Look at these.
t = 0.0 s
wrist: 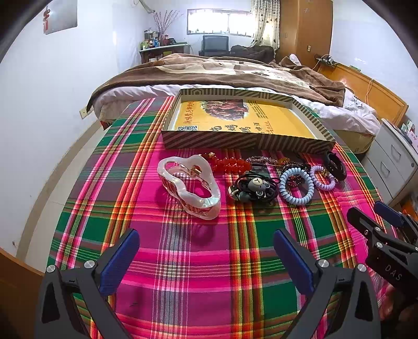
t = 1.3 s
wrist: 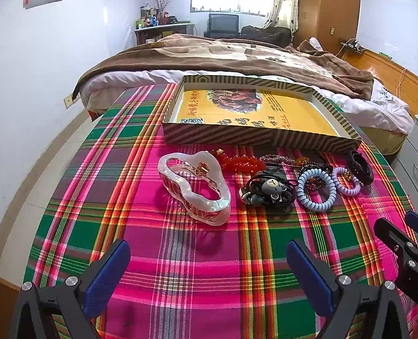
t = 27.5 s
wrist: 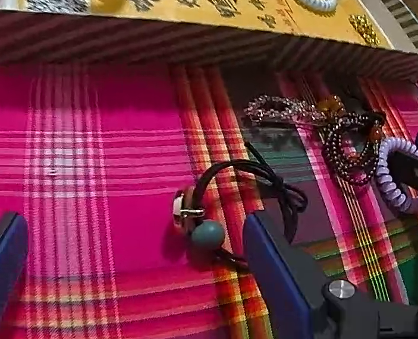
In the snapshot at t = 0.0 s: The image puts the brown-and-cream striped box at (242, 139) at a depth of 9.4 in.
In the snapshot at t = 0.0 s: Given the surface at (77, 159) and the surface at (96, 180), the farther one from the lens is the surface at (77, 159).
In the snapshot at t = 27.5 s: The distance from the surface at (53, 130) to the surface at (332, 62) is 6.8 in.
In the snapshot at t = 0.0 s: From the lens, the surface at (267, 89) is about 25.5 in away.
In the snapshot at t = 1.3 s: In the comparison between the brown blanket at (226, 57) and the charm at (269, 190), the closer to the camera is the charm.
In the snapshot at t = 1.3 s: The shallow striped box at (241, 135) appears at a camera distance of 9.8 in.
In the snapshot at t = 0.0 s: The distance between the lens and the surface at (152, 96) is 24.9 in.
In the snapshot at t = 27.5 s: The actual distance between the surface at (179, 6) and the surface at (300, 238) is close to 6.1 in.
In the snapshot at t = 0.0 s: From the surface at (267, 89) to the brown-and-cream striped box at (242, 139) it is 24.0 in.
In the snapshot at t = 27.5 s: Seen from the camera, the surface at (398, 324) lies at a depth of 3.0 in.
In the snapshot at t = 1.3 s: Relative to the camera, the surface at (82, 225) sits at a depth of 6.5 in.
